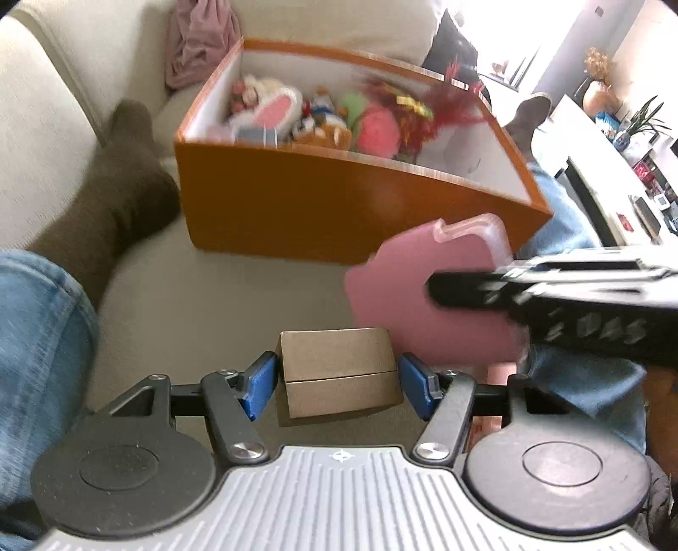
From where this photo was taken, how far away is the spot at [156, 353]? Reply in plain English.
Seen from the camera, the spot at [156, 353] lies at a depth of 211 mm.

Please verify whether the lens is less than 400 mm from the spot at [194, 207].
yes

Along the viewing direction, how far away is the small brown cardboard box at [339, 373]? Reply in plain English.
The small brown cardboard box at [339, 373] sits 136 mm from the camera.

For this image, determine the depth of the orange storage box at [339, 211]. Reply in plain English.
From the lens, the orange storage box at [339, 211] is about 222 mm away.

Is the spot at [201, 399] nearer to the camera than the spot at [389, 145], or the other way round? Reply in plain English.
Of the spot at [389, 145] and the spot at [201, 399], nearest the camera position is the spot at [201, 399].

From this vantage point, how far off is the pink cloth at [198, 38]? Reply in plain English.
Measured from the camera, the pink cloth at [198, 38] is 342 mm away.

